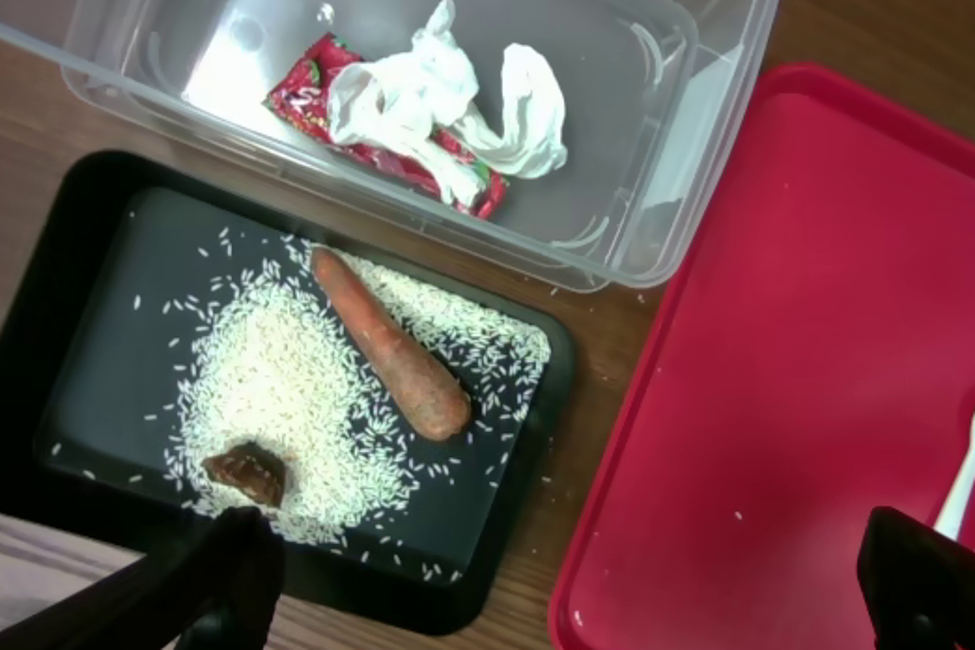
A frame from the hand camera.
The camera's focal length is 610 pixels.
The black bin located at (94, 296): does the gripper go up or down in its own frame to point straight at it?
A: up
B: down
B: down
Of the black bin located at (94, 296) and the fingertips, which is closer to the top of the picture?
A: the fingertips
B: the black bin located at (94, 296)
B: the black bin located at (94, 296)
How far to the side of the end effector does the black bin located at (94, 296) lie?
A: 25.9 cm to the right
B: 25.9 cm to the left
B: 25.9 cm to the left
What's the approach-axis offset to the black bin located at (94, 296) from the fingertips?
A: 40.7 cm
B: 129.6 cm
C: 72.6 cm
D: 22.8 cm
D: 22.8 cm
